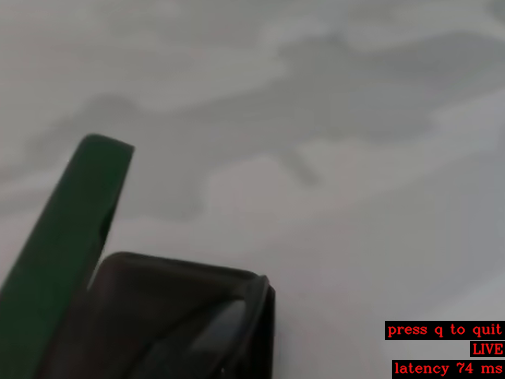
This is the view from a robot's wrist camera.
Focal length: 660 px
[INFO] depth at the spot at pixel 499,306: 27 cm
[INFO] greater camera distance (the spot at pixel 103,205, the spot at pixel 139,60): the spot at pixel 139,60
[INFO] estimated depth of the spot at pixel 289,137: 33 cm
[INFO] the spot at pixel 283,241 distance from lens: 29 cm
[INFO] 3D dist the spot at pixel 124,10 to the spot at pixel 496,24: 23 cm
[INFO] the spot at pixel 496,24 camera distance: 42 cm
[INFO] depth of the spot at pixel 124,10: 40 cm
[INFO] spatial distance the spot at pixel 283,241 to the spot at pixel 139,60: 15 cm
